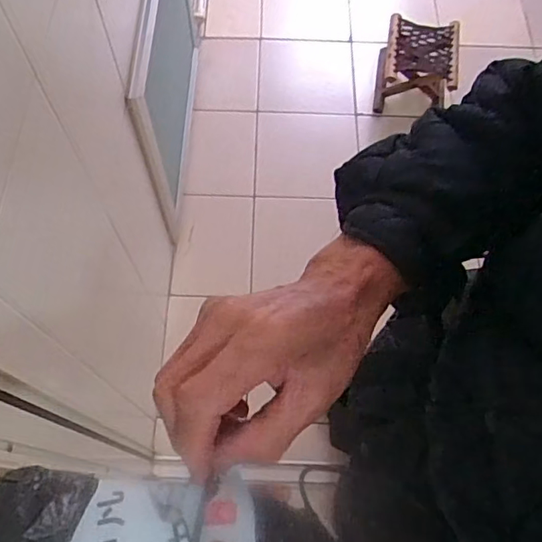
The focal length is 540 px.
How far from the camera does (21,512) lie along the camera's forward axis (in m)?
0.219

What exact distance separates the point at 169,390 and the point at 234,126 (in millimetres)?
1669

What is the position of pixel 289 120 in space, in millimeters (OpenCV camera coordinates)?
(61, -500, 1761)

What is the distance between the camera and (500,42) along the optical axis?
192.3 cm

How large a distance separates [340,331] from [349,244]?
0.071 m

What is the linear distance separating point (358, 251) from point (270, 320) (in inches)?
3.46

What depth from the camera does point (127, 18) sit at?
4.452 feet

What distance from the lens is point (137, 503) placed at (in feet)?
0.799

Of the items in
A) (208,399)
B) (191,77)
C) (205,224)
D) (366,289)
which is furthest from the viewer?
(191,77)

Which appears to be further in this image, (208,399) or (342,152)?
(342,152)

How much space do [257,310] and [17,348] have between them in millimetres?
420

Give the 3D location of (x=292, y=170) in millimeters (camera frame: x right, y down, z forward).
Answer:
(68, -317, 1666)

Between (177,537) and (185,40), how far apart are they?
1794mm

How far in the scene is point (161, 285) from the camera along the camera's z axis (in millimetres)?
1545

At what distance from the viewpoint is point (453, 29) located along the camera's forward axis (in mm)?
1719

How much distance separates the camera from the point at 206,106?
1.820 metres

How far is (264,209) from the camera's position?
165.6 centimetres

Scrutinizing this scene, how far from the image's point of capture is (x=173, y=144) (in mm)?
1993

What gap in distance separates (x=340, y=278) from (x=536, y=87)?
184 millimetres

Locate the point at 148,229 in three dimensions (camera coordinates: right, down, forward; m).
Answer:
(-0.342, -0.119, 1.485)

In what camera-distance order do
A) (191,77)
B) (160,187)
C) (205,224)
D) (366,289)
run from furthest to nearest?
(191,77) > (205,224) > (160,187) > (366,289)

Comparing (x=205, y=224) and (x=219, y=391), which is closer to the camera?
(x=219, y=391)

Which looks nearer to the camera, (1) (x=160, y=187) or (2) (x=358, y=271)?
(2) (x=358, y=271)
